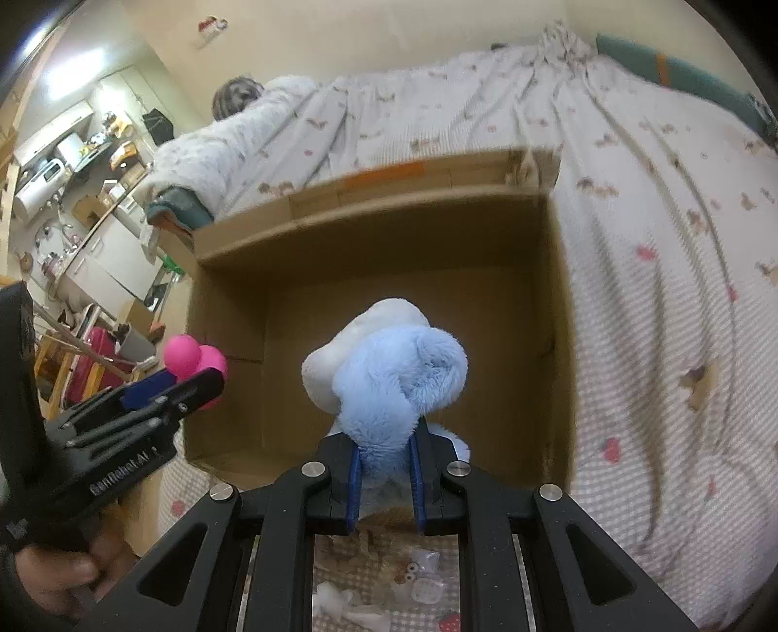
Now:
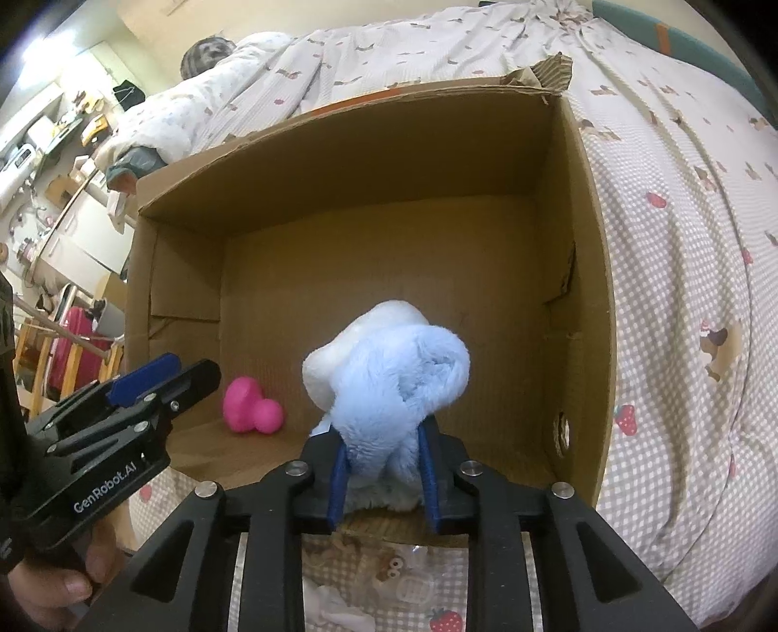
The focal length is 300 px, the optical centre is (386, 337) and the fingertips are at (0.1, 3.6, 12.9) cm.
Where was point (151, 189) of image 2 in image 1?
[209, 243]
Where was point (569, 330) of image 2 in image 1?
[552, 380]
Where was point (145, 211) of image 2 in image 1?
[203, 261]
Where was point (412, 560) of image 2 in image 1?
[426, 565]
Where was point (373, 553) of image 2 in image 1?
[393, 559]
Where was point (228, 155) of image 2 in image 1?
[279, 230]
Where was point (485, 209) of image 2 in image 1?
[490, 278]
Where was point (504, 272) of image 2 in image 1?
[506, 331]
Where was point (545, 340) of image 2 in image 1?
[539, 386]
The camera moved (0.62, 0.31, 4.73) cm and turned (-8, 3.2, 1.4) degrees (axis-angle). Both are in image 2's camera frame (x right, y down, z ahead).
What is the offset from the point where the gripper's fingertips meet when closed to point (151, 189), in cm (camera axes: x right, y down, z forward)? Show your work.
In image 1: (209, 243)
Lens distortion: too large to triangulate
Estimated depth ≈ 16.7 cm
Right of the camera ≈ -19.4 cm
Down from the camera ≈ -12.2 cm
Offset = (right, down, depth) − fingertips = (-19.4, -12.2, 16.7) − (0.1, 3.6, 12.9) = (-19.5, -15.8, 3.8) cm
Is that point where the fingertips would close? no
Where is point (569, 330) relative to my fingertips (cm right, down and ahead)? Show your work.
In image 1: (552, 380)
Lens distortion: large, but it has little effect on this depth
With the camera's turn undone = (552, 380) rotated by (8, -3.2, -1.4) degrees = (530, 333)
Disparity in x = 530 − 569 = -39 px
Pixels from centre = 530 − 386 = 144 px
Depth = (focal length × move right − pixels from centre × move ahead) / disparity = (300 × 0.62 − 144 × 4.73) / (-39) = (186 − 681.12) / (-39) = -495.12 / (-39) = 12.7 cm
Right of the camera ≈ 8.9 cm
Down from the camera ≈ -0.3 cm
Offset = (right, down, depth) − fingertips = (8.9, -0.3, 12.7) − (0.1, 3.6, 12.9) = (8.8, -3.9, -0.2) cm
Is that point where the fingertips would close? no
